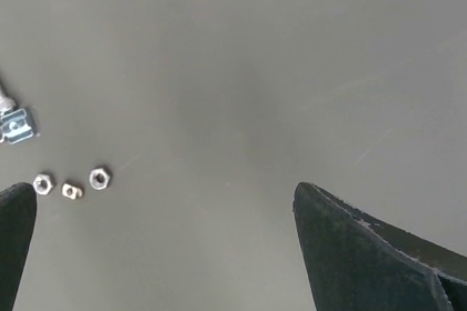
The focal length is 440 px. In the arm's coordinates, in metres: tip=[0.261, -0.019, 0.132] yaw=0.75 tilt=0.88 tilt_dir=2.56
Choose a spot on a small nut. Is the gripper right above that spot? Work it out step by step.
Small nut: at (45, 183)
Going straight down, the gripper lands at: (220, 160)
Error right in the picture ~ -0.120 m
Error up in the picture ~ -0.019 m
Picture right, in the arm's axes = (cos(yaw), sin(yaw)) = (cos(0.75), sin(0.75)) = (0.732, 0.682)
Picture up, in the arm's axes = (-sin(yaw), cos(yaw)) = (-0.682, 0.732)
Move = error right * picture right + error up * picture up = -0.120 * (0.732, 0.682) + (-0.019) * (-0.682, 0.732) = (-0.075, -0.096) m
Goal = tip + move = (0.261, -0.019) + (-0.075, -0.096) = (0.186, -0.115) m
Distance to move = sqrt((-0.075)**2 + (-0.096)**2) = 0.122 m
Lined up (within 0.02 m)? 0.122 >= 0.02, so no
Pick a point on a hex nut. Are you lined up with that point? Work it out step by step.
Hex nut: at (71, 192)
Going straight down, the gripper lands at: (220, 160)
Error right in the picture ~ -0.100 m
Error up in the picture ~ -0.025 m
Picture right, in the arm's axes = (cos(yaw), sin(yaw)) = (cos(0.75), sin(0.75)) = (0.732, 0.682)
Picture up, in the arm's axes = (-sin(yaw), cos(yaw)) = (-0.682, 0.732)
Move = error right * picture right + error up * picture up = -0.100 * (0.732, 0.682) + (-0.025) * (-0.682, 0.732) = (-0.056, -0.087) m
Goal = tip + move = (0.261, -0.019) + (-0.056, -0.087) = (0.205, -0.106) m
Distance to move = sqrt((-0.056)**2 + (-0.087)**2) = 0.103 m
Lined up (within 0.02 m)? 0.103 >= 0.02, so no
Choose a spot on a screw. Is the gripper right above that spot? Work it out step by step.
Screw: at (5, 103)
Going straight down, the gripper lands at: (220, 160)
Error right in the picture ~ -0.146 m
Error up in the picture ~ 0.034 m
Picture right, in the arm's axes = (cos(yaw), sin(yaw)) = (cos(0.75), sin(0.75)) = (0.732, 0.682)
Picture up, in the arm's axes = (-sin(yaw), cos(yaw)) = (-0.682, 0.732)
Move = error right * picture right + error up * picture up = -0.146 * (0.732, 0.682) + 0.034 * (-0.682, 0.732) = (-0.130, -0.075) m
Goal = tip + move = (0.261, -0.019) + (-0.130, -0.075) = (0.131, -0.094) m
Distance to move = sqrt((-0.130)**2 + (-0.075)**2) = 0.150 m
Lined up (within 0.02 m)? 0.150 >= 0.02, so no
